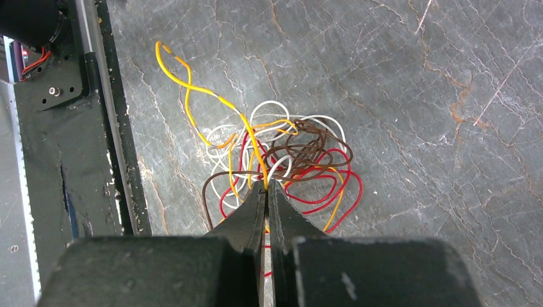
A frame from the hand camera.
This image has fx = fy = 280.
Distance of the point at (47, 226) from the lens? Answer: 307 mm
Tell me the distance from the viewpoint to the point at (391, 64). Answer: 236 mm
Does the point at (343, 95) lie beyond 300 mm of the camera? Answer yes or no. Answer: no
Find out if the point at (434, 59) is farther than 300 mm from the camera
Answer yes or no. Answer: no
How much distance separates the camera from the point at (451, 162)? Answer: 219 mm
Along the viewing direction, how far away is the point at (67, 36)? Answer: 317 mm
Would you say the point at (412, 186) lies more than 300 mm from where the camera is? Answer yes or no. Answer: no
